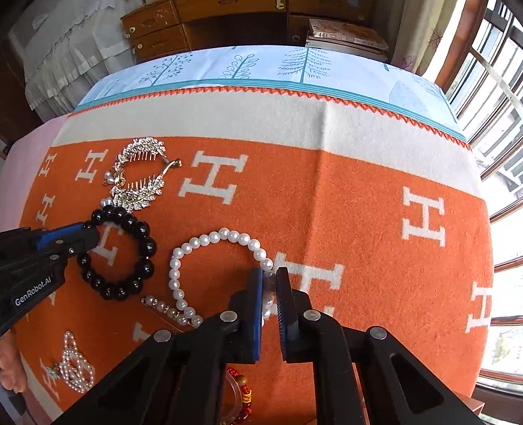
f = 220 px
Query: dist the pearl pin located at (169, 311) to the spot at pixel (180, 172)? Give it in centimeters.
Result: 10.8 cm.
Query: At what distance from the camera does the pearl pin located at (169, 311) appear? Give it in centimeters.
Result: 12.5 cm.
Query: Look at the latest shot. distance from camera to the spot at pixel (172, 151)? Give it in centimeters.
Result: 17.6 cm.
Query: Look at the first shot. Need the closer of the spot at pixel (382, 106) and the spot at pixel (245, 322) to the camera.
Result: The spot at pixel (245, 322).
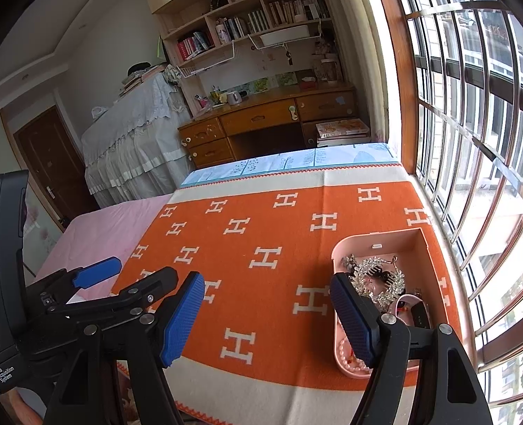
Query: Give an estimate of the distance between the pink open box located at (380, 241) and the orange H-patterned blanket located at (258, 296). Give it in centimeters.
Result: 19.3 cm.
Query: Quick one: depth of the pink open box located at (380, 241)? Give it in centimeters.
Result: 26.0 cm.
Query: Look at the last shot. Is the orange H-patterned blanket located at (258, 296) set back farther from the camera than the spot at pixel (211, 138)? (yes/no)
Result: No.
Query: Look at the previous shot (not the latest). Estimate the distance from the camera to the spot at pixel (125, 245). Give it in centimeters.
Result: 14.7 cm.
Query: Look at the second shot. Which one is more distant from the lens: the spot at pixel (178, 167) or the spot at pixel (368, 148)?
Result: The spot at pixel (178, 167).
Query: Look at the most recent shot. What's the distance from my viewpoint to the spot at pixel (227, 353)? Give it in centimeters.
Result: 23.9 cm.
